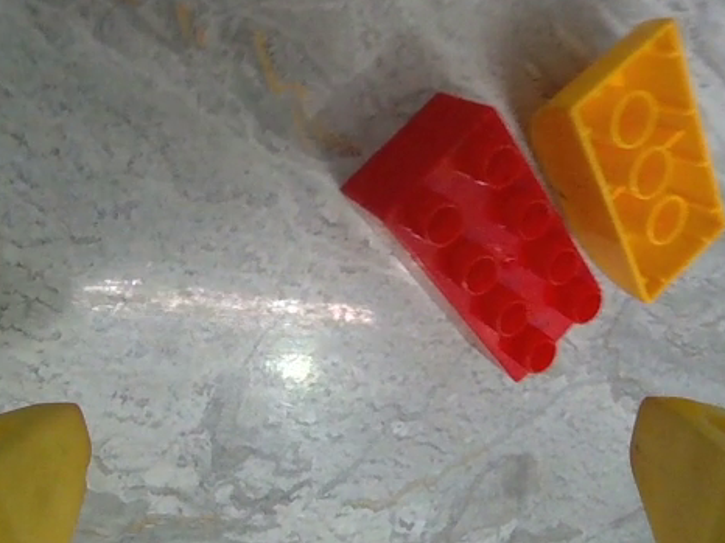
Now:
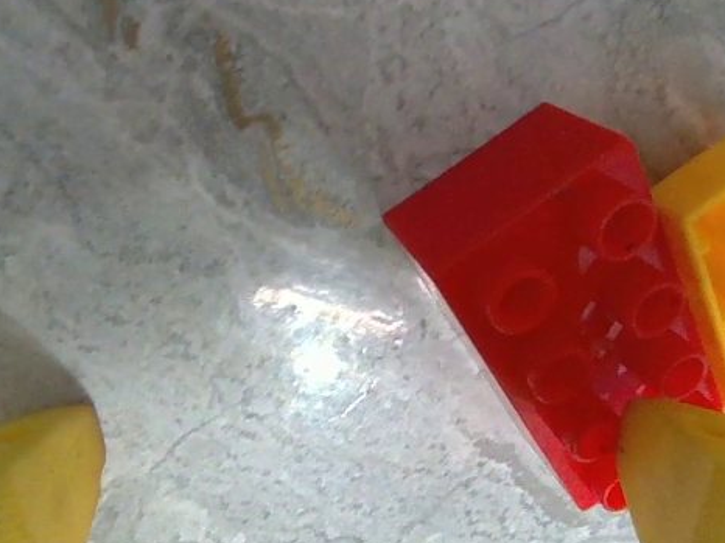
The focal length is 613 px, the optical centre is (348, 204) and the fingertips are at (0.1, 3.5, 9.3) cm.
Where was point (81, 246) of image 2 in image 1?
[180, 195]
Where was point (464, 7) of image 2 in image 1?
out of view
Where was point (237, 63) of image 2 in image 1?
[269, 49]
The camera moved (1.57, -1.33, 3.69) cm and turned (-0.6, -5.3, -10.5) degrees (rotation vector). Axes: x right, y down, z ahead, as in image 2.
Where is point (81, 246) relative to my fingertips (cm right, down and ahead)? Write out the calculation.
In image 1: (180, 195)
Lens distortion: small
Without the rotation = (180, 195) rotated by (0.6, 5.3, 10.5) degrees = (244, 164)
Disparity in x = 244 - 81 = 163 px
Pixels from centre = 244 - 348 = -104 px
Depth = (focal length * move right - pixels from centre * move ahead) / disparity = (613 * 1.57 - (-104) * 3.69) / 163 = (962.41 - (-383.76)) / 163 = 1346.17 / 163 = 8.3 cm
Right of the camera = (x - centre x) * depth / focal length = (81 - 348) * 8.3 / 613 = -3.6 cm
Down from the camera = (y - centre y) * depth / focal length = (246 - 204) * 8.3 / 613 = 0.6 cm
From the fingertips = (right, down, depth) - fingertips = (-3.6, 0.6, 8.3) - (0.1, 3.5, 9.3) = (-3.7, -2.9, -1.0) cm
Would the fingertips close on that exact spot? no
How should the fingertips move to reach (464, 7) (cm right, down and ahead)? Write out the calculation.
In image 1: out of view, so can't triangulate
Estimated depth ~ 8.4 cm
Right of the camera = (x - centre x) * depth / focal length = (464 - 348) * 8.4 / 613 = 1.6 cm
Down from the camera = (y - centre y) * depth / focal length = (7 - 204) * 8.4 / 613 = -2.7 cm
From the fingertips = (right, down, depth) - fingertips = (1.6, -2.7, 8.4) - (0.1, 3.5, 9.3) = (1.5, -6.2, -0.9) cm
Would the fingertips close on that exact spot? no
